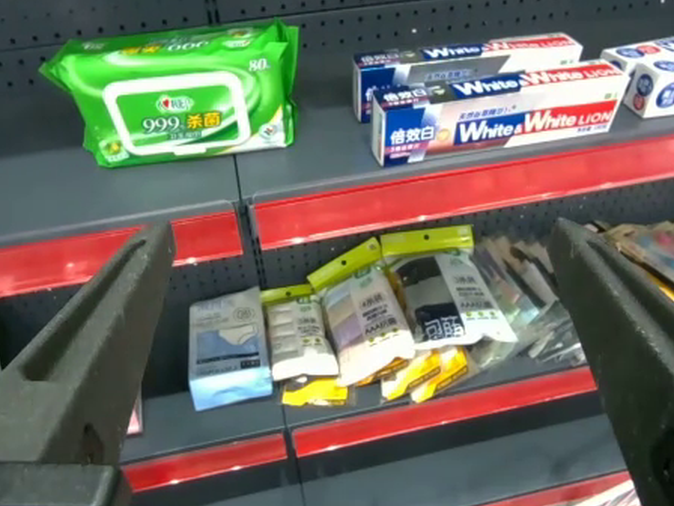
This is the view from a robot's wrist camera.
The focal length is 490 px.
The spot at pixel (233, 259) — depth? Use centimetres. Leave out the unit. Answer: 80.6
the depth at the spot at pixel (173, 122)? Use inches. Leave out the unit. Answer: 17.0
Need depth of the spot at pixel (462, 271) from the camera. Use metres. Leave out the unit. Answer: 0.787
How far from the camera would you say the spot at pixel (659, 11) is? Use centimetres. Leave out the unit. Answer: 69.8
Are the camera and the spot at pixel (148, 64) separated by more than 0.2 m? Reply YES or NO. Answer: YES
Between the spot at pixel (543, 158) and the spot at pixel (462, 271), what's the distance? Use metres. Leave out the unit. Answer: 0.356
